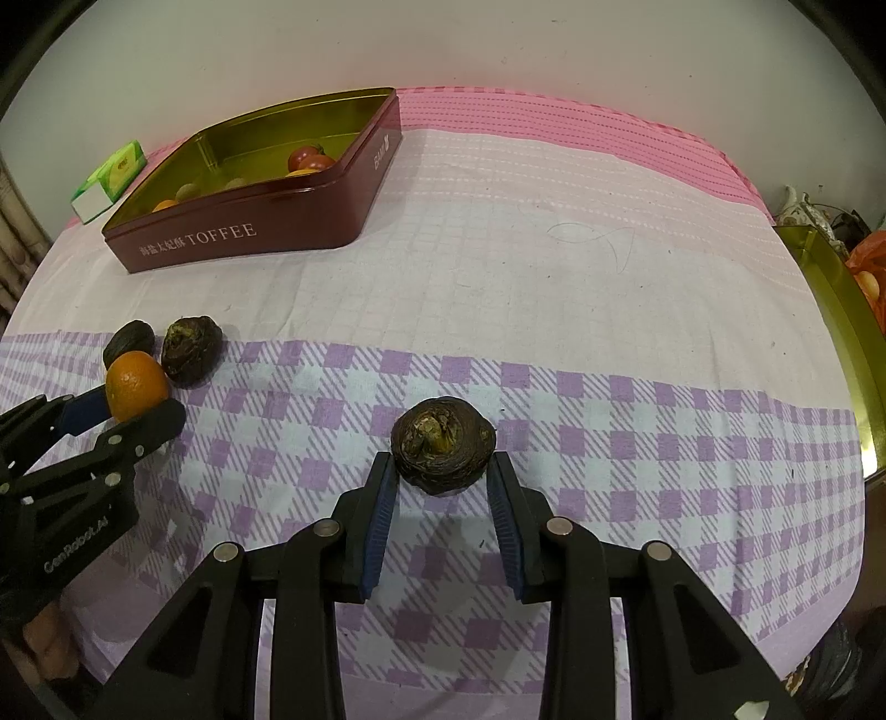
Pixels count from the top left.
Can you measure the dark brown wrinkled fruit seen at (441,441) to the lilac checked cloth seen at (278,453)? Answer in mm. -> 72 mm
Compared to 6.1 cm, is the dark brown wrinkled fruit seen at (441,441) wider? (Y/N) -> N
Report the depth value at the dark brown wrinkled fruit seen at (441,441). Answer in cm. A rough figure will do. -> 11 cm
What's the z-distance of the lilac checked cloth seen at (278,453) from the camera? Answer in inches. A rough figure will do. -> 5 in
